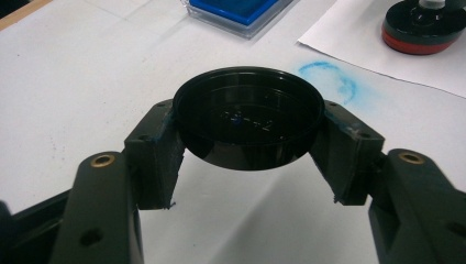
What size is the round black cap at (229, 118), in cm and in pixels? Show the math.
Real span ≈ 4.8 cm
Opposite edges: (175, 118), (322, 118)
Apparent span = 322 - 175 = 147 px
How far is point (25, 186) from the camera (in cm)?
17.4
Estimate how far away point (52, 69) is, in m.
0.249
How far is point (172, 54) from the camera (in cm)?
23.2
